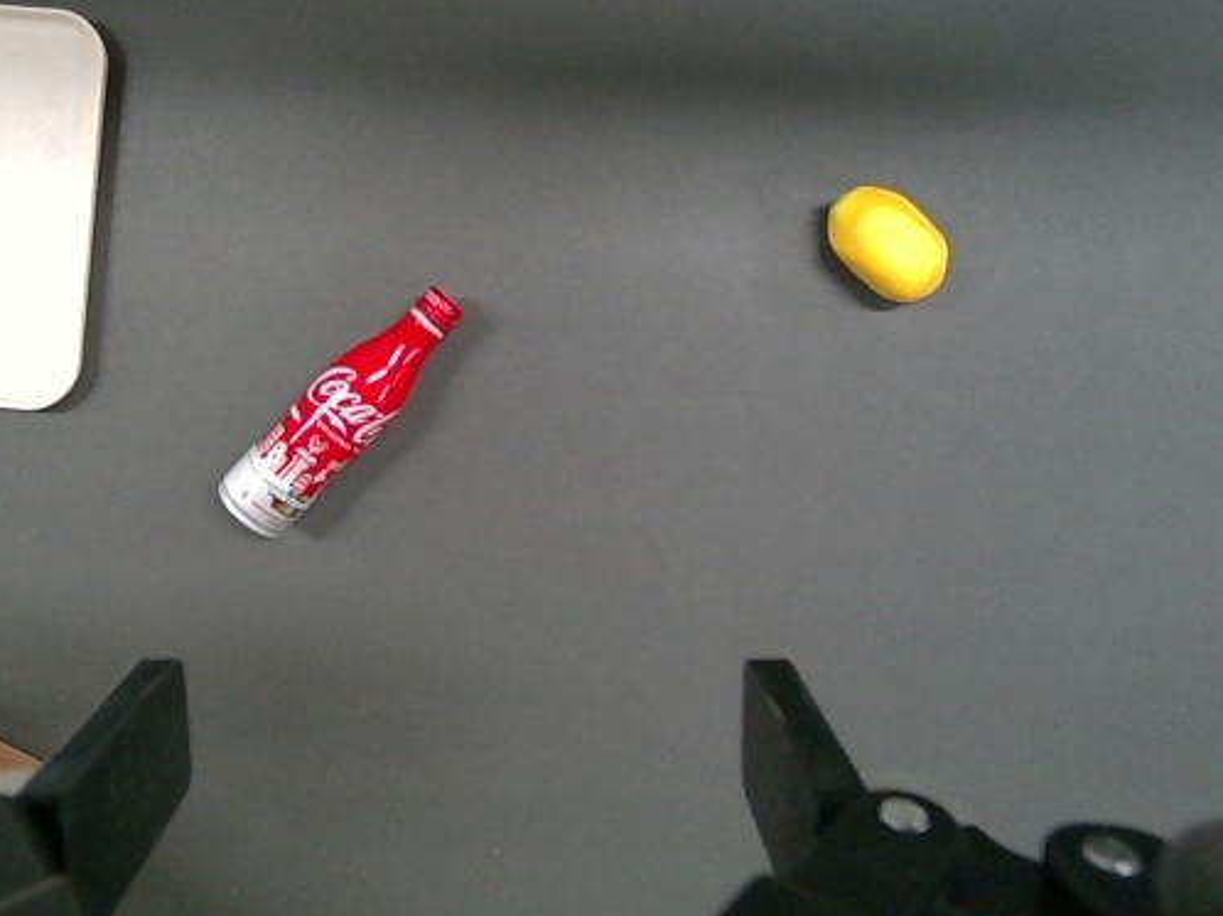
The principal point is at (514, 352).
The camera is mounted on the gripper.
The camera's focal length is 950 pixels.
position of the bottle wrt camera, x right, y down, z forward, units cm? (-9.8, 2.6, 59.8)
